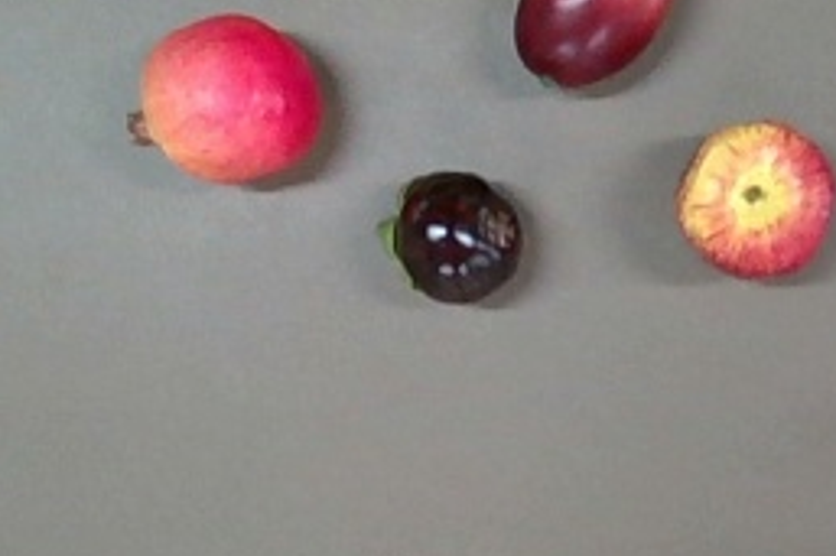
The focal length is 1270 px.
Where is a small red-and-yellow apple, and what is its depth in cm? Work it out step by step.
Pixel: (759, 180)
Edges: (722, 269), (792, 129)
Size in the image = √((792 − 722)² + (269 − 129)²) = 157 px
True size ≈ 6.7 cm
Depth = focal length × true size / size in the image = 1270 × 6.7 / 157 = 54.2 cm
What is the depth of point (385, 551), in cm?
64.3
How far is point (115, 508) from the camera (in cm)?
64.8
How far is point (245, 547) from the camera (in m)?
0.647
